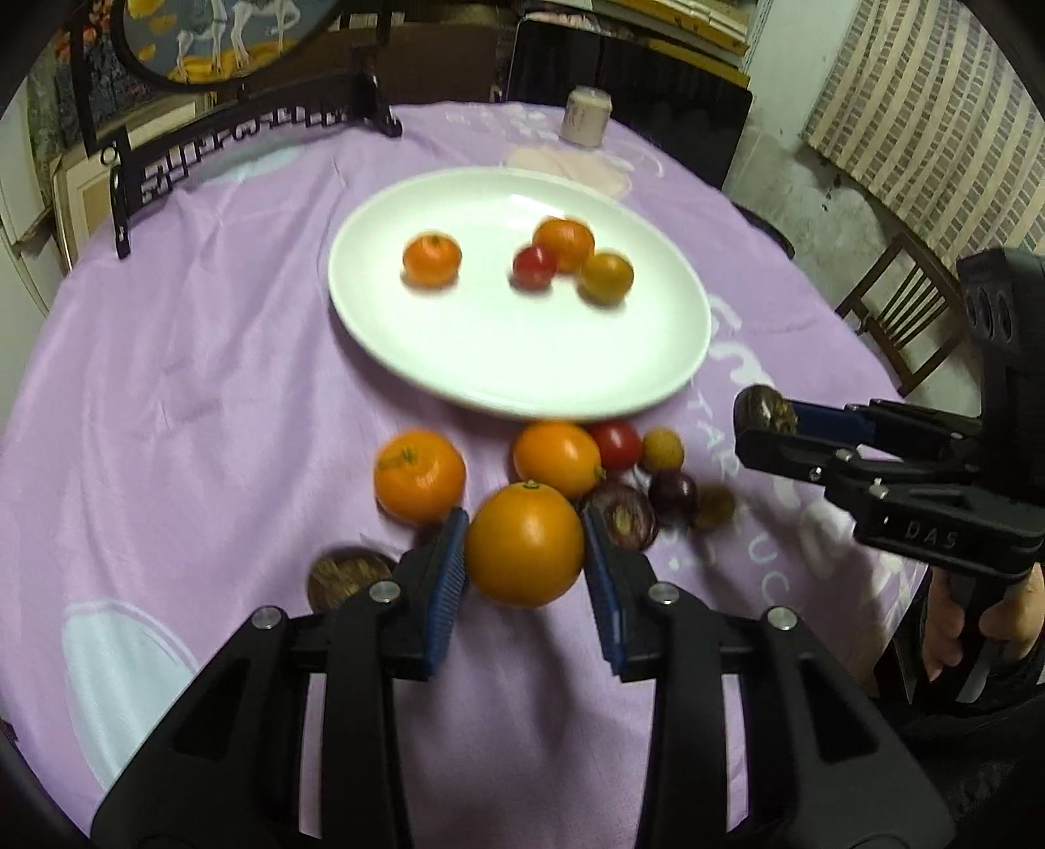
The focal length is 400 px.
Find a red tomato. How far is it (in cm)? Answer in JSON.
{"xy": [618, 440], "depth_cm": 18.9}
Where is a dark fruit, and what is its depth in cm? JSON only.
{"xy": [626, 511], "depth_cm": 17.5}
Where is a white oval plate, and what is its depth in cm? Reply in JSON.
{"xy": [481, 343], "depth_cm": 22.8}
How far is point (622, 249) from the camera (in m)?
0.305
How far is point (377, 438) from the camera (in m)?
0.188
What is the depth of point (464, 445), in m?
0.195
